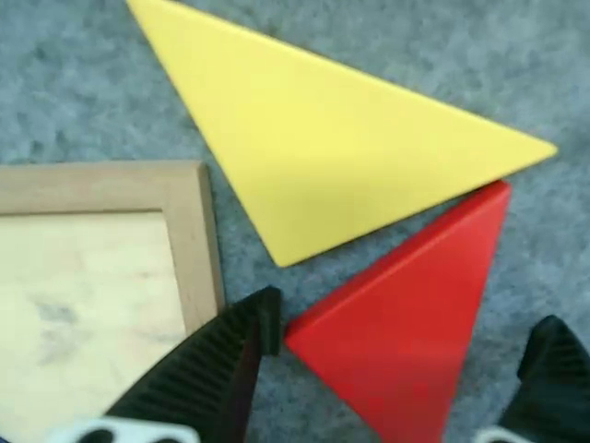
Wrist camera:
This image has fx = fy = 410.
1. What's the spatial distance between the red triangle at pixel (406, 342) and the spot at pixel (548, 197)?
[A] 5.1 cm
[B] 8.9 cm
A
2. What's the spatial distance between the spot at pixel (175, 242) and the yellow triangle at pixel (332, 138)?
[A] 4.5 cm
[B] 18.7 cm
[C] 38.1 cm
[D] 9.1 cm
A
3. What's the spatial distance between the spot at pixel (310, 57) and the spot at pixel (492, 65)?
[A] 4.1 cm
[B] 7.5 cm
A
